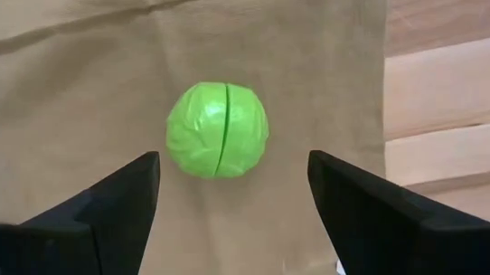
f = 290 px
Relative to where the gripper currently aims, the green ball lies 0.7 cm to the left and 0.3 cm up.
Depth-wise, along the approach, the green ball lies in front of the fingers by 2.2 cm.
